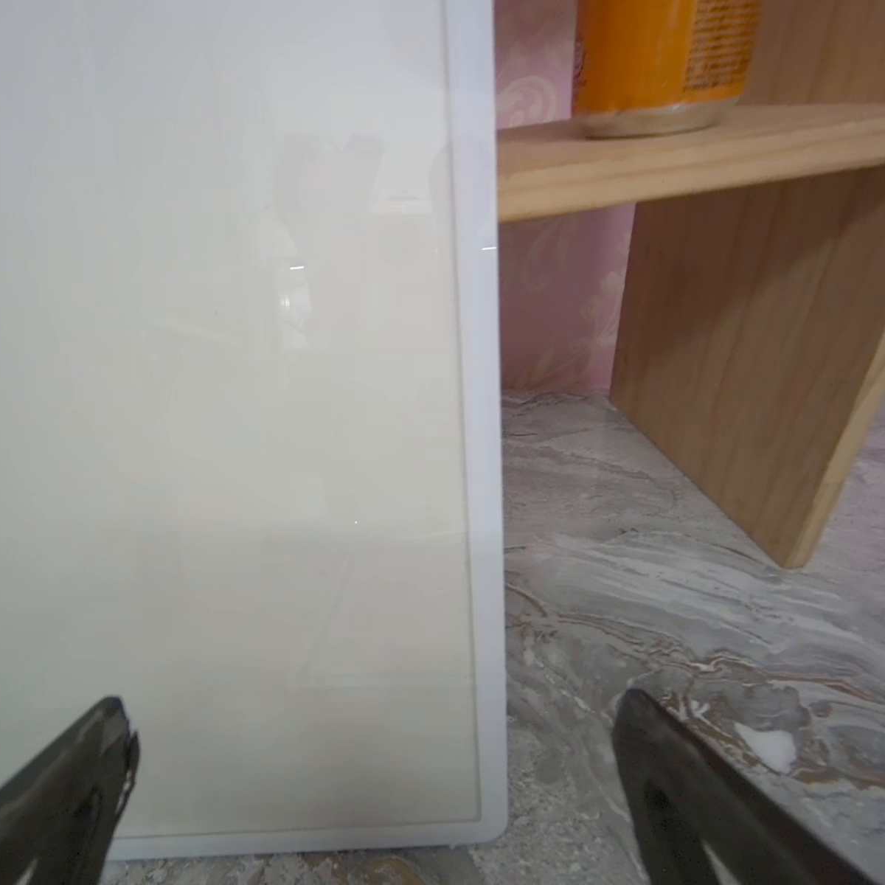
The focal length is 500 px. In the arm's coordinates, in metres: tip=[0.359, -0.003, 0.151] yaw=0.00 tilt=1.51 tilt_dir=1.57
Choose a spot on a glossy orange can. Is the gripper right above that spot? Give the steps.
Glossy orange can: at (661, 53)
Going straight down, the gripper lands: below the image
Error right in the image ≈ 0.113 m
Error up in the image ≈ 0.161 m
Image right, in the arm's axes = (cos(yaw), sin(yaw)) = (cos(0.00), sin(0.00)) = (1.000, 0.000)
Image up, in the arm's axes = (-sin(yaw), cos(yaw)) = (0.000, 1.000)
Move = error right × image right + error up × image up = 0.113 × (1.000, 0.000) + 0.161 × (0.000, 1.000) = (0.113, 0.161) m
Target = tip + move = (0.359, -0.003) + (0.113, 0.161) = (0.472, 0.158) m
Distance to move = √(0.113² + 0.161²) = 0.197 m
Lined up (within 0.02 m)? 0.197 ≥ 0.02, so no
